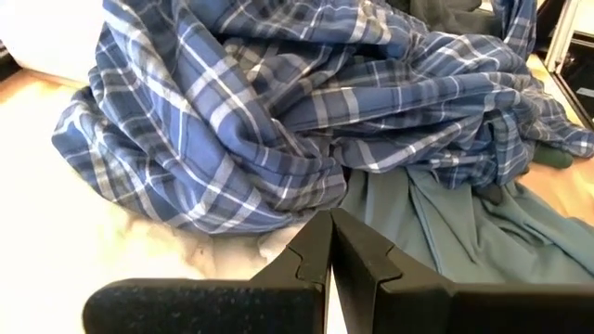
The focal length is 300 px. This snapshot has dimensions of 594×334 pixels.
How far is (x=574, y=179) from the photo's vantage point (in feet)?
1.183

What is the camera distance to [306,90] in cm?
18.4

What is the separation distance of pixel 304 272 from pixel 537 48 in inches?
29.28

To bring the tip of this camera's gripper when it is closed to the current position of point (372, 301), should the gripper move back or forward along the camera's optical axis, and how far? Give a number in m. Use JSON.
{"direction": "back", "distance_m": 0.048}

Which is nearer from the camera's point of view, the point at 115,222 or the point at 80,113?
the point at 80,113

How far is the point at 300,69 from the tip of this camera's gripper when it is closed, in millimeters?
106

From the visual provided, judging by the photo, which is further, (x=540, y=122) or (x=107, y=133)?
(x=540, y=122)

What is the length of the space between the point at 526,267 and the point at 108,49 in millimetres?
344

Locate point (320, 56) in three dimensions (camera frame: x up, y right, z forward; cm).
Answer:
(7.1, 1.3, 18.6)

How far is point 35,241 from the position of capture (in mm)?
223

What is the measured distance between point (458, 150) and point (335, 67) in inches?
5.65

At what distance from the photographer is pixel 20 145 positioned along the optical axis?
276mm

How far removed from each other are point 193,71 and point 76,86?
27.7 centimetres

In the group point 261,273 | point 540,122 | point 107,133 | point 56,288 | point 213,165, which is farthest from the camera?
point 540,122

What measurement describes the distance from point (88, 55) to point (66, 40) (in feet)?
0.069

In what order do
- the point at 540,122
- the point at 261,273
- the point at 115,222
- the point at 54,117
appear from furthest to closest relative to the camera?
the point at 540,122 → the point at 54,117 → the point at 115,222 → the point at 261,273

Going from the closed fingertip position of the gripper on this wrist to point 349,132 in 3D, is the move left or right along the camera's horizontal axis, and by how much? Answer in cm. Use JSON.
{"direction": "right", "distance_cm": 2.6}

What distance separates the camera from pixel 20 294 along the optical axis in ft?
0.658

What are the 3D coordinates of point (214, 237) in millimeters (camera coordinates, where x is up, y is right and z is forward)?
(-54, -67, 239)

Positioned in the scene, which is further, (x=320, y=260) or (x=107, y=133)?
(x=107, y=133)

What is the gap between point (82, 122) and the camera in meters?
0.186

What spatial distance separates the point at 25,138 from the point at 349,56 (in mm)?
308

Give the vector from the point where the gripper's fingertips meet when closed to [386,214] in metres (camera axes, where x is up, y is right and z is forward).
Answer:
(-0.018, 0.062, 0.138)

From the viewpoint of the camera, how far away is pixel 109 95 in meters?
0.162

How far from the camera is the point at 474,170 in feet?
0.890

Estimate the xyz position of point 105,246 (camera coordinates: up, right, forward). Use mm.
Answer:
(-59, -149, 229)

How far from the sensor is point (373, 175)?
10.28 inches
